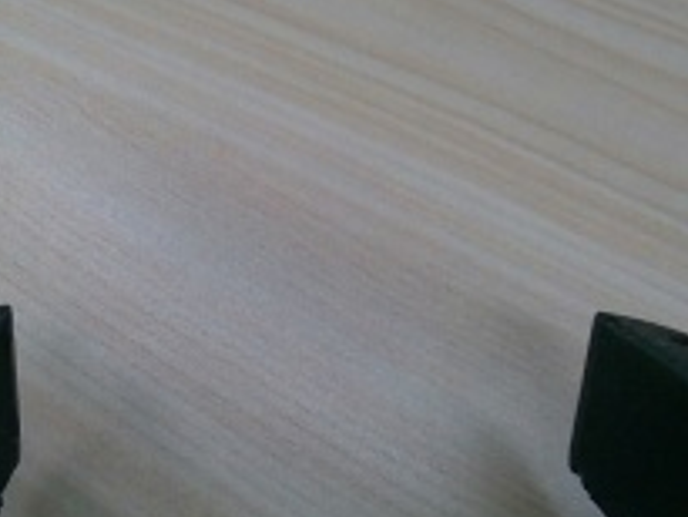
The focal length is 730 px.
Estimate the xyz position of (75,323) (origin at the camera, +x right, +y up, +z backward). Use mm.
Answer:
(-44, -11, -114)

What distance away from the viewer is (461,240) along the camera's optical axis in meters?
0.135

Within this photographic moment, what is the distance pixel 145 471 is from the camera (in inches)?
4.13

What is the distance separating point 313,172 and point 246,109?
19mm

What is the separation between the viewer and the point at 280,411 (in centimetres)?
11.3

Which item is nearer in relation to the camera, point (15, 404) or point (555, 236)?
point (15, 404)

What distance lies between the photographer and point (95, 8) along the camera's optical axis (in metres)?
0.150

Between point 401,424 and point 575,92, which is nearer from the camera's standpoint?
point 401,424

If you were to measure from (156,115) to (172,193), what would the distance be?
0.018 m

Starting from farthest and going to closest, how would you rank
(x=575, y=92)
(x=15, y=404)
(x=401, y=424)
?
(x=575, y=92) → (x=401, y=424) → (x=15, y=404)

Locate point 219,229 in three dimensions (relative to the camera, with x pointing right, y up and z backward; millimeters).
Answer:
(-22, 5, -128)

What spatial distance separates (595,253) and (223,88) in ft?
0.248

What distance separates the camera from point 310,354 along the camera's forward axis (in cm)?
11.9

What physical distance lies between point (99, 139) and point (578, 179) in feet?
0.297

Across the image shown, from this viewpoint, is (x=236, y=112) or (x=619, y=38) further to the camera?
(x=619, y=38)

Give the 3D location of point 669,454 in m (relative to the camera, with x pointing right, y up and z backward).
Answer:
(0.033, -0.021, -0.081)

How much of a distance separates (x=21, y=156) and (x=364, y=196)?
0.064 meters

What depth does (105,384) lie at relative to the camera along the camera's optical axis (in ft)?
0.361

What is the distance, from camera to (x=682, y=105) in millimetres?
161

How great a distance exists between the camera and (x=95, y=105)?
0.450 ft

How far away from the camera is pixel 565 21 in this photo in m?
0.168

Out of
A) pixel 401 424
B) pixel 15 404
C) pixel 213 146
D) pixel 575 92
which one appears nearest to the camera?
pixel 15 404

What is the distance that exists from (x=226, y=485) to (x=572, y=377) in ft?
0.193
